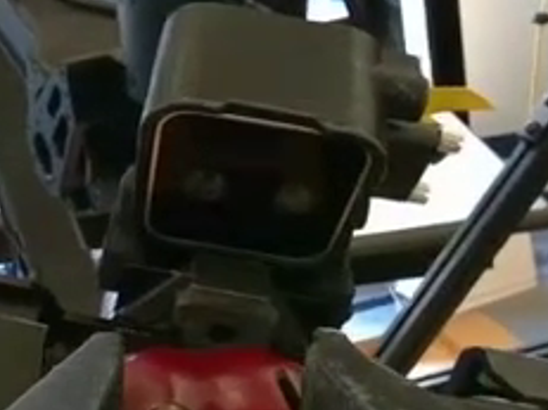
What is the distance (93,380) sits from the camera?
8.4cm

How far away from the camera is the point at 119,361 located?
0.093 meters

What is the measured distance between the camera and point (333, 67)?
161mm

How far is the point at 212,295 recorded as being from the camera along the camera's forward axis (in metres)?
0.165

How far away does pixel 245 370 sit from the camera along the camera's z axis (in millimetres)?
118

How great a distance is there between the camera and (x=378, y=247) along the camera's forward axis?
512 millimetres
